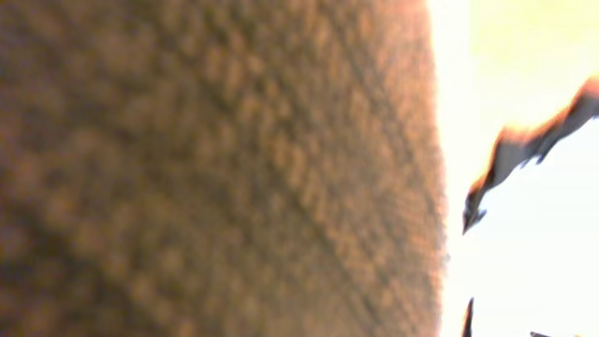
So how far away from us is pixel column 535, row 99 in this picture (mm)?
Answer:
414 mm
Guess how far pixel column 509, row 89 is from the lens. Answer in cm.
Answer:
38.3 cm
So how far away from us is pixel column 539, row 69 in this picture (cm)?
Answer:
40.1 cm
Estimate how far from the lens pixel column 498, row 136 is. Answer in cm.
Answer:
39.9 cm
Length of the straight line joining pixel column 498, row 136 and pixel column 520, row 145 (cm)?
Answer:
4.2 cm
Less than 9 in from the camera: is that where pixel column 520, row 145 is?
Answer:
No
